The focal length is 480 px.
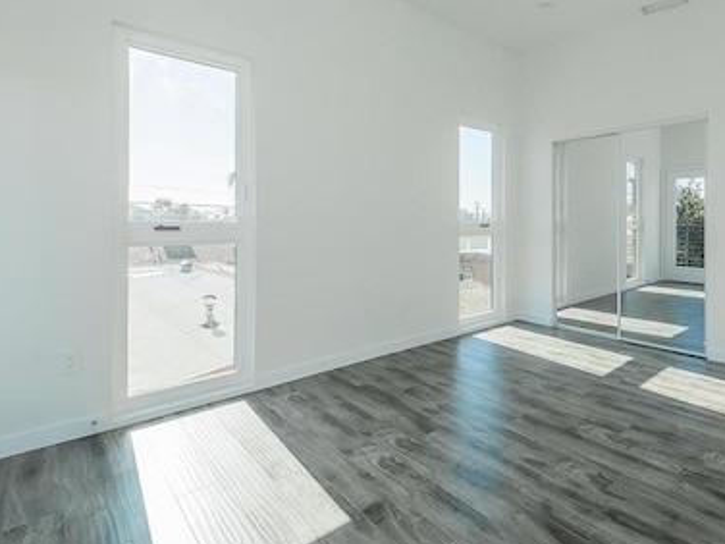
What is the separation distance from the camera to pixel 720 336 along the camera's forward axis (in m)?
3.72

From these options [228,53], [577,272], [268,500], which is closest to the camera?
[268,500]

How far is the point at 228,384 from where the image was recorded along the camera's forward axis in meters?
3.71

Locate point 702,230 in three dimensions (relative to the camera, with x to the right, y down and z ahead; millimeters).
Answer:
(3374, -398, 4113)

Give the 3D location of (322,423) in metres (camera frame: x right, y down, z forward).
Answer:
(-0.19, 0.91, 3.14)

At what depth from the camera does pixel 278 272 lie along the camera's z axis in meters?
3.79

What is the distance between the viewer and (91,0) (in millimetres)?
2988

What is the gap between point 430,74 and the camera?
14.9 ft

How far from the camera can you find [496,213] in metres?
5.37

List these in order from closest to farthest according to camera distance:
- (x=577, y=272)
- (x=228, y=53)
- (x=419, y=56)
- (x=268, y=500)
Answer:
(x=268, y=500), (x=228, y=53), (x=419, y=56), (x=577, y=272)

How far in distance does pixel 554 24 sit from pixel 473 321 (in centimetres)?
327

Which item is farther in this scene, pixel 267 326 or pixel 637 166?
pixel 637 166

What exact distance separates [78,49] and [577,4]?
3.85m

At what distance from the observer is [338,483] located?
2456mm

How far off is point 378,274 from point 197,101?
1974 millimetres

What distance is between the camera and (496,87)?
5.12 metres

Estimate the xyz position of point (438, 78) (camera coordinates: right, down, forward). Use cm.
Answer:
(80, -198, 462)

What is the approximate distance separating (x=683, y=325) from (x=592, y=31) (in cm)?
329

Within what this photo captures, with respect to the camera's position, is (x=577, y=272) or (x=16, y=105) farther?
(x=577, y=272)

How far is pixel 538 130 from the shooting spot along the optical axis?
16.8 feet

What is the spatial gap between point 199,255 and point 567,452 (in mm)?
2647

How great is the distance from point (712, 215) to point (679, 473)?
261 centimetres

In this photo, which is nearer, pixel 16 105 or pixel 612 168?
pixel 16 105
